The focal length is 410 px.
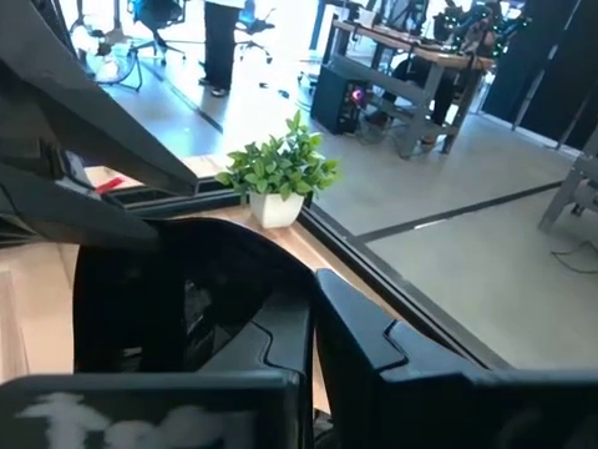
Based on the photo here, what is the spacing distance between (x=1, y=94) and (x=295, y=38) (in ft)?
17.28

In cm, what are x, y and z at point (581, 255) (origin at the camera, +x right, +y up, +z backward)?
(179.8, -19.4, -264.9)

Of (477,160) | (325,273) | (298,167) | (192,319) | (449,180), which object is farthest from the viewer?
(477,160)

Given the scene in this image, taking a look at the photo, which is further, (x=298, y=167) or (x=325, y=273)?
(x=298, y=167)

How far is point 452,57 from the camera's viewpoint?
3086 mm

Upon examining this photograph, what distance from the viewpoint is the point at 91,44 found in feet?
11.11

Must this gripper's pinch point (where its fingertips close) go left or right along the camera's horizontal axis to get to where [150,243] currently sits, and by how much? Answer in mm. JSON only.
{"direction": "left", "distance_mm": 48}

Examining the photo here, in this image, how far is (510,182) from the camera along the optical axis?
11.399 ft

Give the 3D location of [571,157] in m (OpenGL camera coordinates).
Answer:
(2.863, 0.703, -4.358)

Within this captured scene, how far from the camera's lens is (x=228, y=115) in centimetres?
347.7

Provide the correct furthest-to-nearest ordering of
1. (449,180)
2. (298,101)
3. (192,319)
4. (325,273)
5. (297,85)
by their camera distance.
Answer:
1. (297,85)
2. (298,101)
3. (449,180)
4. (192,319)
5. (325,273)

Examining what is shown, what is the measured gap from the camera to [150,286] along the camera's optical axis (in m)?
0.12

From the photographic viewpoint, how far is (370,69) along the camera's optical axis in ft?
11.61

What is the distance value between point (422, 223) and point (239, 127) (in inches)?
64.29

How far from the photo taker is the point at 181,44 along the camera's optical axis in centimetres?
445.8

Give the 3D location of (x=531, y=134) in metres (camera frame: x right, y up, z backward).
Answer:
(2.544, 0.993, -4.524)

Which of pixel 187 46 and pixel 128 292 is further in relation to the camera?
pixel 187 46

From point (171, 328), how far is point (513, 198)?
3.54 meters

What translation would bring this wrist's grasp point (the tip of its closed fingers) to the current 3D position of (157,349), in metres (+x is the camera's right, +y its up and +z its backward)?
(-0.051, -0.023, -0.019)

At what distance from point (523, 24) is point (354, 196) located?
2709 mm

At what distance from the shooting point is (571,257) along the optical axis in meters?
2.59

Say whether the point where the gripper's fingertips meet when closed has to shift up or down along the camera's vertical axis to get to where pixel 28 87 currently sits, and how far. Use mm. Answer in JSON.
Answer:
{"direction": "up", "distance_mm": 55}

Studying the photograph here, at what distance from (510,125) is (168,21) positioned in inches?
152.27

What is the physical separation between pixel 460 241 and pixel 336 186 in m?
0.85

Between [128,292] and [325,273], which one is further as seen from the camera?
[128,292]

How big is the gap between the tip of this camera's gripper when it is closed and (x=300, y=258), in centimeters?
48.1

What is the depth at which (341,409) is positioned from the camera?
0.08m
